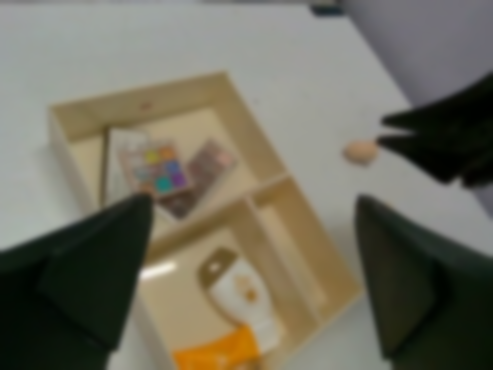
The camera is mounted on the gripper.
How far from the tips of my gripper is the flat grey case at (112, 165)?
321 mm
